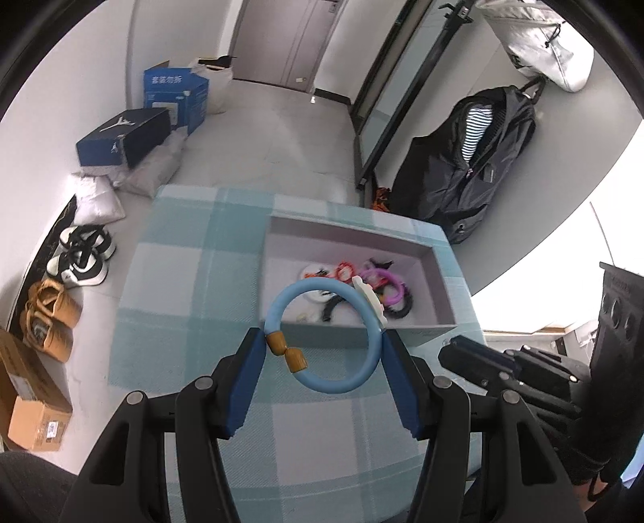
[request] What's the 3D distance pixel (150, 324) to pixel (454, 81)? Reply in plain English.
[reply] In the real scene, pixel (150, 324) and pixel (454, 81) are separated by 987 mm, point to point.
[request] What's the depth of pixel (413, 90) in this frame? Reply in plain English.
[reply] Seen from the camera, pixel (413, 90) lies at a depth of 691 mm.
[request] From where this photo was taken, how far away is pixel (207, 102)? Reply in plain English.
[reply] The range from the camera to pixel (207, 102) is 1045 mm.
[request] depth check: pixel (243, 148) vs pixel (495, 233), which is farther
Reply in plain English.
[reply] Of the pair pixel (243, 148) and pixel (495, 233), the one farther out is pixel (243, 148).
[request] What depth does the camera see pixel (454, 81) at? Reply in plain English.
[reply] Along the camera's viewing axis, pixel (454, 81) is 553 mm out.
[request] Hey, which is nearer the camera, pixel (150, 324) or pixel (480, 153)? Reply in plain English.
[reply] Of pixel (150, 324) and pixel (480, 153), the camera is closer to pixel (150, 324).
